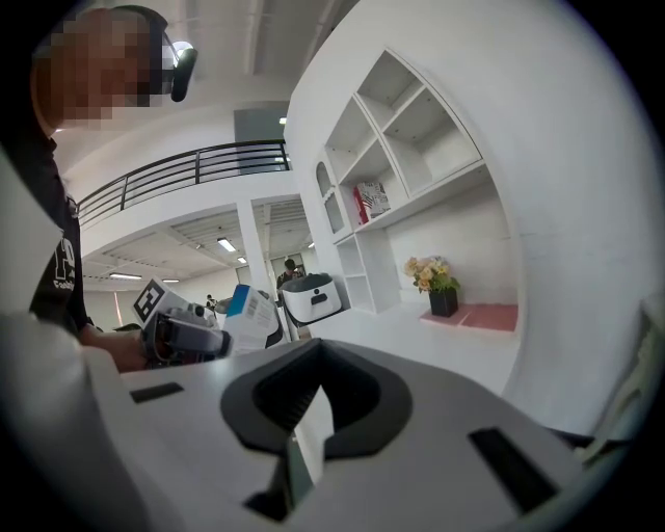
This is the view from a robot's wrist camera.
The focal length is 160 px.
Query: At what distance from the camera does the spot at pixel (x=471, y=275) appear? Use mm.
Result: 549mm.
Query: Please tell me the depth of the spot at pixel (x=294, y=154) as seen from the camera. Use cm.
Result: 214.2cm.
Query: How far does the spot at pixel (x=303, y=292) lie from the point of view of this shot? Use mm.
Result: 1438mm.
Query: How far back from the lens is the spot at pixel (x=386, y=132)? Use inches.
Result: 20.1in.
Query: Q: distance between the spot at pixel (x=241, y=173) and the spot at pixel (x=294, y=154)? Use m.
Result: 0.980m.
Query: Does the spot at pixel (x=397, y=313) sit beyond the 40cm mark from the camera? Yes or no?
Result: Yes.
